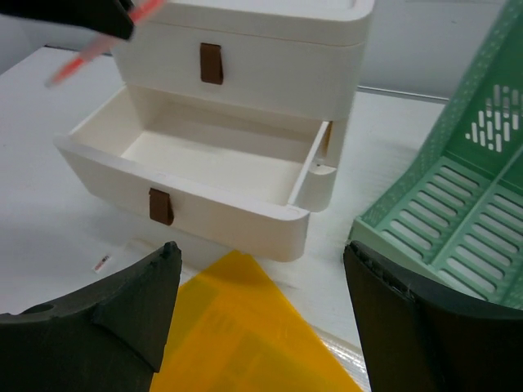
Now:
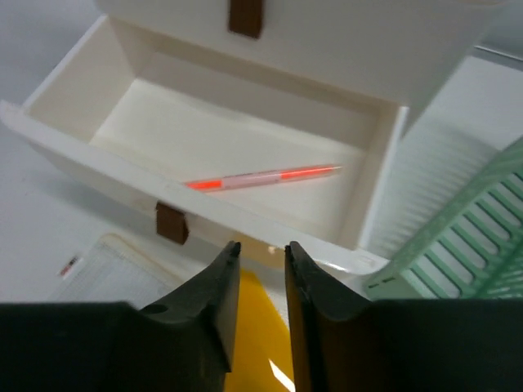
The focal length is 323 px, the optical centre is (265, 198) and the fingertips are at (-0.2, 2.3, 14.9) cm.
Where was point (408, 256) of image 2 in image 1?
[373, 219]
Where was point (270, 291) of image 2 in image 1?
[273, 273]
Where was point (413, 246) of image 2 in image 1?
[375, 212]
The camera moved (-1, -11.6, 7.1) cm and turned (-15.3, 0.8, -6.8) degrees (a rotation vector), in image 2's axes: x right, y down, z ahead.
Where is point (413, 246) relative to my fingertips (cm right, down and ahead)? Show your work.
Match in image 1: (375, 212)
Lens distortion: small
Corrected for the turn = (375, 212) rotated by (15.3, -0.8, 6.8) degrees = (375, 138)
Disparity in y = 138 - 246 = -108 px
Pixels from centre = 138 - 198 = -60 px
Depth = (focal length · move down - pixels from centre · move ahead) / disparity = (323 · (-11.6) - (-60) · 7.1) / (-108) = (-3746.8 - (-426)) / (-108) = -3320.8 / (-108) = 30.7 cm
Right of the camera ≈ 14.3 cm
Down from the camera ≈ 4.6 cm
Offset = (right, down, depth) - fingertips = (14.3, 4.6, 30.7) - (-0.2, 2.3, 14.9) = (14.5, 2.3, 15.8) cm
Between the fingers? no
